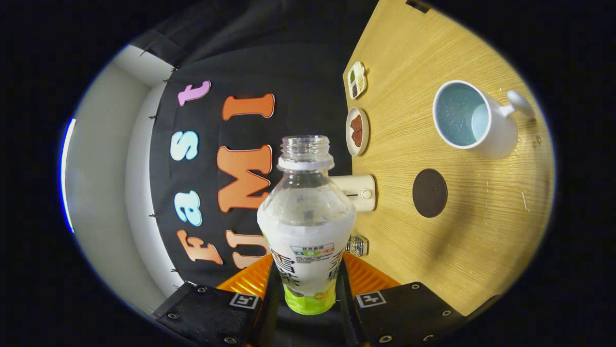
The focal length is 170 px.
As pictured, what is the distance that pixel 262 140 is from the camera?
0.774m

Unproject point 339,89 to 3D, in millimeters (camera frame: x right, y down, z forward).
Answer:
(163, -496, 769)

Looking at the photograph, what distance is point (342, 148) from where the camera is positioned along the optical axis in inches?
29.85

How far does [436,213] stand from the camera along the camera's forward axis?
0.240 m

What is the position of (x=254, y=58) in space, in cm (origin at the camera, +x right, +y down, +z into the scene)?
(-33.0, -82.8, 78.7)

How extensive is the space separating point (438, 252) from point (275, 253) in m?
0.303

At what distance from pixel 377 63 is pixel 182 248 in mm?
1495

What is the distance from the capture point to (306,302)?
0.110 m

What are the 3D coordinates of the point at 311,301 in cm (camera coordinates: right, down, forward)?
(0.3, 12.9, 10.9)

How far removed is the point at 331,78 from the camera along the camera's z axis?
772mm

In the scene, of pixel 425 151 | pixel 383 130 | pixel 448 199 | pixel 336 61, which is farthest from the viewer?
pixel 336 61

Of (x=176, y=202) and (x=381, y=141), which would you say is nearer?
(x=381, y=141)

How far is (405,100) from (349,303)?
43.2 cm

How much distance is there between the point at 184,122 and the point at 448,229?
4.147 feet

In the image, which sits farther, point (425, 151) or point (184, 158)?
point (184, 158)

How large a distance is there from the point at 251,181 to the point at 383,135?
1.985 feet

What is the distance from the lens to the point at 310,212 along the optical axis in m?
0.084

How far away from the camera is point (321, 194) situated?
90 millimetres

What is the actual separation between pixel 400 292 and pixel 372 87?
587 mm

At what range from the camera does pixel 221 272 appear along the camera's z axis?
78.2 cm

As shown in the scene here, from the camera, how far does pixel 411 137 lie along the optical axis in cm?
31.8

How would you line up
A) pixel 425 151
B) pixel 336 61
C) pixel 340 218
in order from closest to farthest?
1. pixel 340 218
2. pixel 425 151
3. pixel 336 61

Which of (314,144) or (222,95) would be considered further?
(222,95)
